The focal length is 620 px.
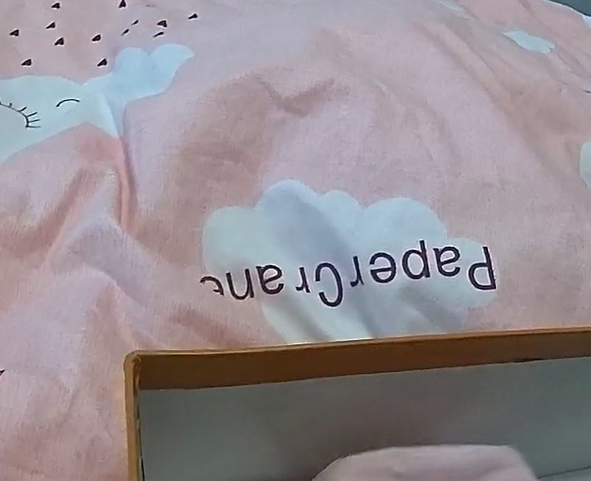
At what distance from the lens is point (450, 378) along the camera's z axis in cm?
20.3

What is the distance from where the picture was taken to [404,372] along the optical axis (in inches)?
7.76

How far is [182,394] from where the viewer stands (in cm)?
18.0

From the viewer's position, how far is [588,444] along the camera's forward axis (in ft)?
0.819

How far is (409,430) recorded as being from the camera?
0.213m

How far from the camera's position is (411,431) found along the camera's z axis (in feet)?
0.701

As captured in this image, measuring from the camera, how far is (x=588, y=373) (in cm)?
22.1

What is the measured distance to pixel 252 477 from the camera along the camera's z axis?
0.209 meters
